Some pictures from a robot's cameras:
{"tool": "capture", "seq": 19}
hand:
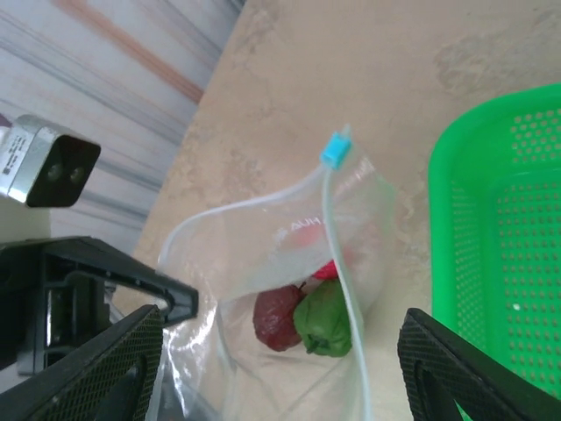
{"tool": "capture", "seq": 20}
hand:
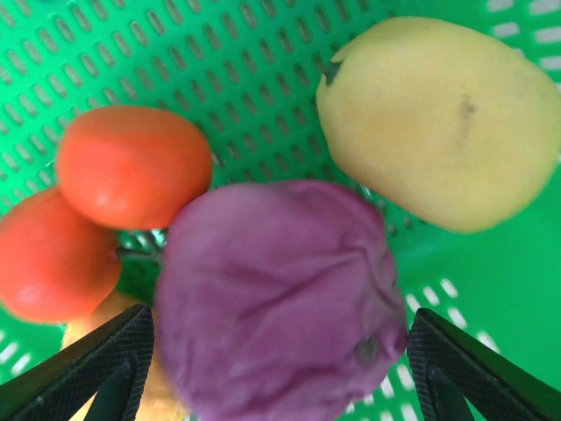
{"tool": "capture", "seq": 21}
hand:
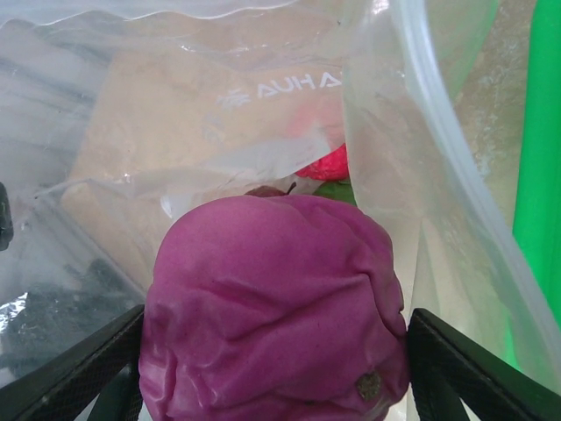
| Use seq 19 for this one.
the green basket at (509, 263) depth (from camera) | 0.336 m |
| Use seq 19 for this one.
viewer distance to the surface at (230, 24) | 0.788 m |
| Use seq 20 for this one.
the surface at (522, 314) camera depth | 0.147 m |
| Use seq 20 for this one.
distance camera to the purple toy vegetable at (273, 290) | 0.083 m |
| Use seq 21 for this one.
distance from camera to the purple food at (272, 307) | 0.082 m |
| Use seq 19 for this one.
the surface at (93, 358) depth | 0.066 m |
